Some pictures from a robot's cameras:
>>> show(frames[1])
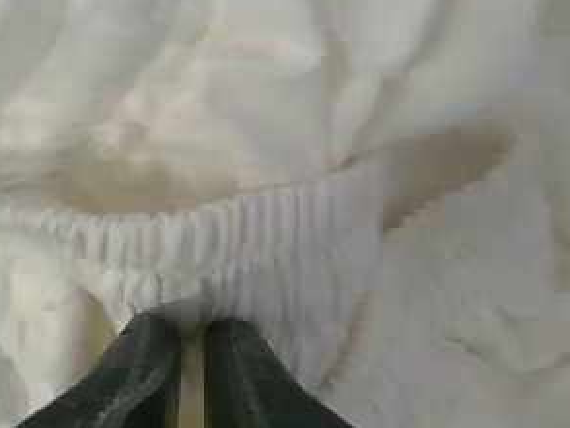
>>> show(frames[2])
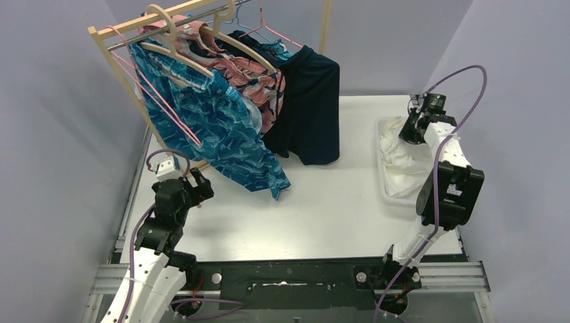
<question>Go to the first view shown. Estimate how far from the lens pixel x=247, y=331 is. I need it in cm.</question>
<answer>Approximately 13.0 centimetres</answer>
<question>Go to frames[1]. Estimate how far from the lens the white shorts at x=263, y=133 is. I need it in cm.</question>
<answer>Approximately 14.0 centimetres</answer>
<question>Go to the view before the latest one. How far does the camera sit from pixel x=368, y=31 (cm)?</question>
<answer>Approximately 14.5 centimetres</answer>
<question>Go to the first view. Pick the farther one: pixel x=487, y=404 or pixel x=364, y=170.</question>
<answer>Pixel x=487, y=404</answer>
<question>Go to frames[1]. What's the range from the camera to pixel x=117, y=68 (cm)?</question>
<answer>Approximately 13.8 centimetres</answer>
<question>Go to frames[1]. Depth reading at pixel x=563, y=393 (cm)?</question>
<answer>Approximately 20.4 centimetres</answer>
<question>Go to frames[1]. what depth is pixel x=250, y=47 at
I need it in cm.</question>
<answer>Approximately 14.0 centimetres</answer>
